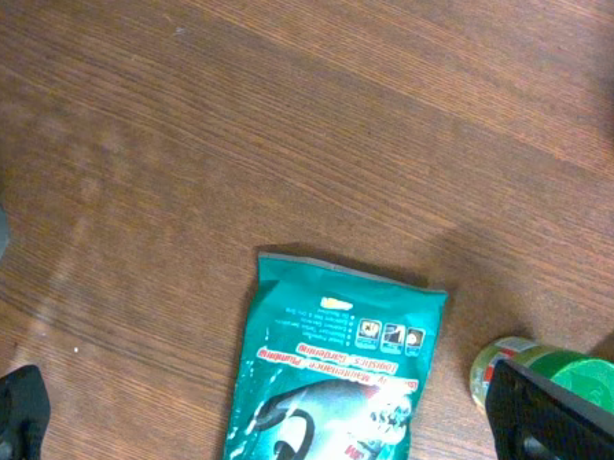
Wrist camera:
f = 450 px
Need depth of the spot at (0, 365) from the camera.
Maybe 0.306 meters.

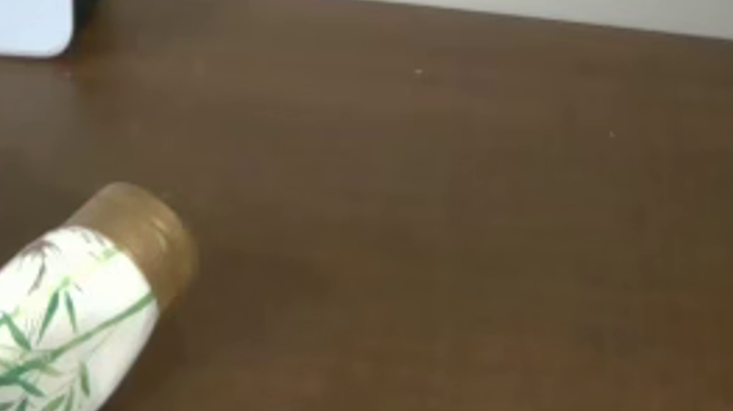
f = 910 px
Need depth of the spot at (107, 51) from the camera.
Maybe 0.533 meters.

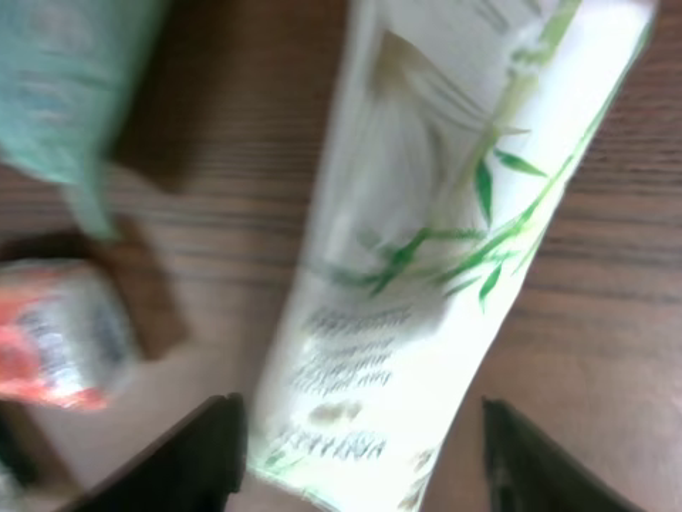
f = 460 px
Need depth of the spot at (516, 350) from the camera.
Maybe 0.134 meters.

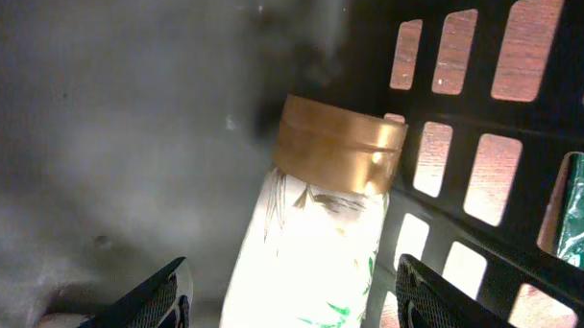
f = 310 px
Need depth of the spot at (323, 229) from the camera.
Maybe 0.107 meters.

